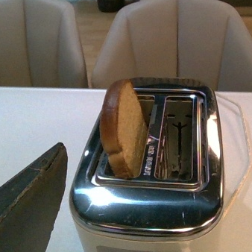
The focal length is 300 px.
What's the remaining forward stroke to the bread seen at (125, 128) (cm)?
17.8 cm
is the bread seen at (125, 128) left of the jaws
yes
